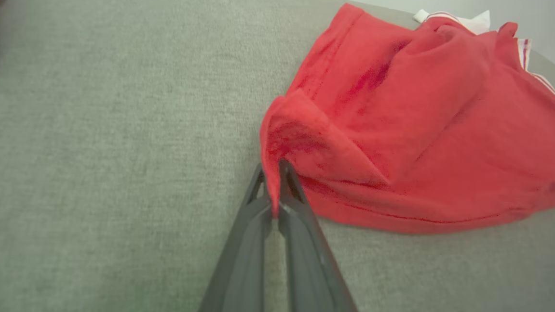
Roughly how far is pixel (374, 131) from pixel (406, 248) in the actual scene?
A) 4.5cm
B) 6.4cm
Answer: B)
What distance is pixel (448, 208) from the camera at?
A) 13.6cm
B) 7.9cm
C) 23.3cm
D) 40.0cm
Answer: A)
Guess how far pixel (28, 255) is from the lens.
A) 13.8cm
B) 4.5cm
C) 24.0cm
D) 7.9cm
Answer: D)
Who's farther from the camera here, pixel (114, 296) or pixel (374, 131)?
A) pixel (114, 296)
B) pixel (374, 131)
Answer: B)
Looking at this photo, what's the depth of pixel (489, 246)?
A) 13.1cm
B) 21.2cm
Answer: A)
